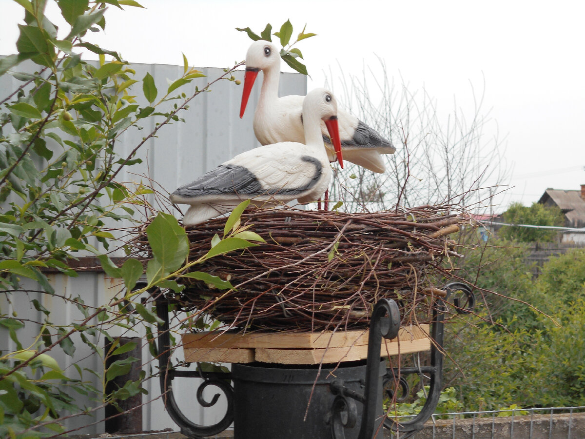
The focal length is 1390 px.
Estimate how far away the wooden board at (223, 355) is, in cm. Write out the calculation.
Edges: (184, 354), (254, 356)
Actual size ≈ 14.3 cm
Size in the image = sqrt((254 - 184)^2 + (356 - 354)^2) = 70 px
Depth = focal length * actual size / size in the image = 1390 * 14.3 / 70 = 284.0 cm
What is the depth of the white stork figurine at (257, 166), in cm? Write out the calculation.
Edges: (183, 224), (337, 111)
Actual size ≈ 38.9 cm
Size in the image = sqrt((337 - 183)^2 + (224 - 111)^2) = 191 px
Depth = focal length * actual size / size in the image = 1390 * 38.9 / 191 = 283.1 cm
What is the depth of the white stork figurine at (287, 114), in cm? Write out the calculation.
Edges: (245, 55), (383, 172)
Actual size ≈ 39.4 cm
Size in the image = sqrt((383 - 245)^2 + (172 - 55)^2) = 181 px
Depth = focal length * actual size / size in the image = 1390 * 39.4 / 181 = 302.6 cm
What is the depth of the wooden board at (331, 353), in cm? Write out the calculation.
Edges: (254, 358), (430, 347)
Actual size ≈ 35.0 cm
Size in the image = sqrt((430 - 254)^2 + (358 - 347)^2) = 176 px
Depth = focal length * actual size / size in the image = 1390 * 35.0 / 176 = 276.4 cm
